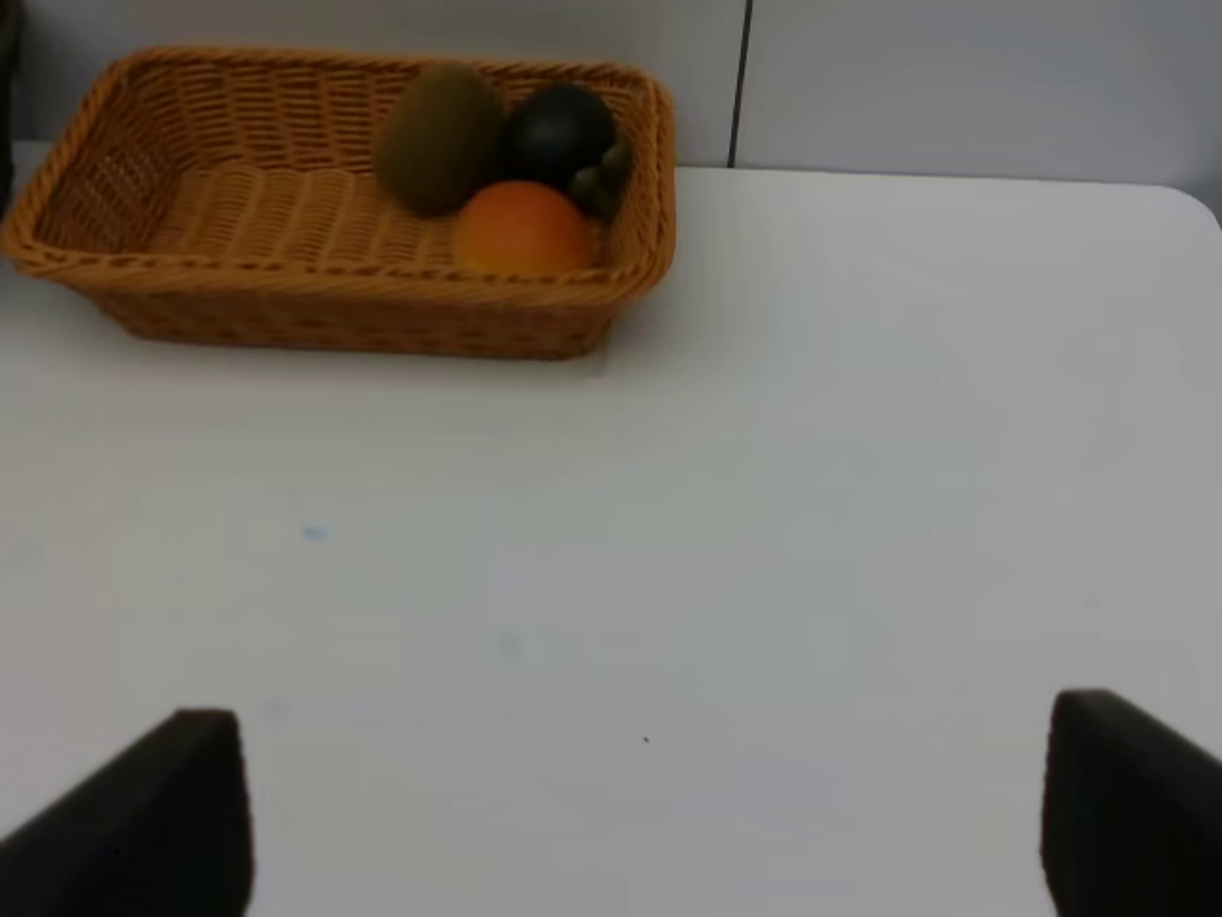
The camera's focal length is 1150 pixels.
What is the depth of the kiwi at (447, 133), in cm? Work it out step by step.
Actual span ≈ 8.4 cm
Edge pixels: (393, 195), (490, 85)
Span in the image = sqrt((490 - 393)^2 + (195 - 85)^2) = 147 px
Distance from the camera = focal length * actual span / span in the image = 1150 * 8.4 / 147 = 65.7 cm
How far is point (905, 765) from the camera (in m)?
0.45
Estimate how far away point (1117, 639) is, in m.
0.49
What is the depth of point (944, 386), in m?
0.60
